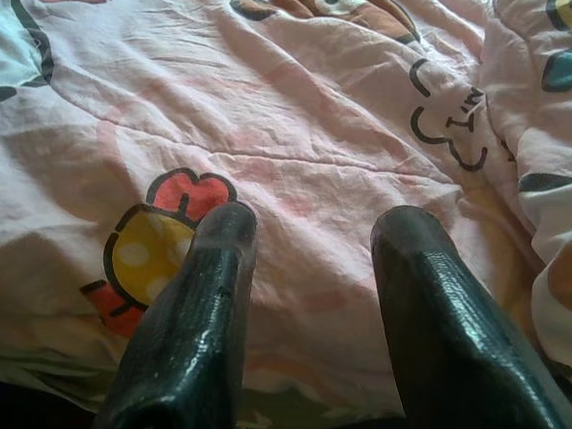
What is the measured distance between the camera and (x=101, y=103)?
25.2cm

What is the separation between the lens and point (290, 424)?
311mm

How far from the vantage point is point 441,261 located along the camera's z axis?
6.9cm

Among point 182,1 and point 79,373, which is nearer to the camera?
point 79,373

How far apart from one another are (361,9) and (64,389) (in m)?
0.440

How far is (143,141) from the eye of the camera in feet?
0.762

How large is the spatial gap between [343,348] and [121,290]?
12.1 cm

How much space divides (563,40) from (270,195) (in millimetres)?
189

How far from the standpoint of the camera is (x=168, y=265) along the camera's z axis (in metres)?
0.205

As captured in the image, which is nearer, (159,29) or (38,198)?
(38,198)

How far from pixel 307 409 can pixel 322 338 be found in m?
0.112

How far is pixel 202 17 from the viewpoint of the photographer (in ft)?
1.118

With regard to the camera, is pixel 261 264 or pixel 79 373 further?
pixel 79 373

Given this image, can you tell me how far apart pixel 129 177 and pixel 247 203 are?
0.223ft

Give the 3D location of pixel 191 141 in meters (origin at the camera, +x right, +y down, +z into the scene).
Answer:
(-0.059, -0.046, 0.241)

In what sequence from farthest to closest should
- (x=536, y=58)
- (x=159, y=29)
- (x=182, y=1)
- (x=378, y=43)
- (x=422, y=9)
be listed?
(x=422, y=9)
(x=182, y=1)
(x=159, y=29)
(x=378, y=43)
(x=536, y=58)

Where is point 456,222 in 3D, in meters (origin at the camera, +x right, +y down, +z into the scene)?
(0.103, 0.005, 0.235)

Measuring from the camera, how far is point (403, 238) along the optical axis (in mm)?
81

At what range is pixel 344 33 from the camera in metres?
0.306

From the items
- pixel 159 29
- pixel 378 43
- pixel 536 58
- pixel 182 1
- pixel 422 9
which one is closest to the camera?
pixel 536 58

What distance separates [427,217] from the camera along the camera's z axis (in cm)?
9.1

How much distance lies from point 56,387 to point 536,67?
429 millimetres

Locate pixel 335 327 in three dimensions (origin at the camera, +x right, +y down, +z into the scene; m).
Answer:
(0.025, 0.058, 0.199)
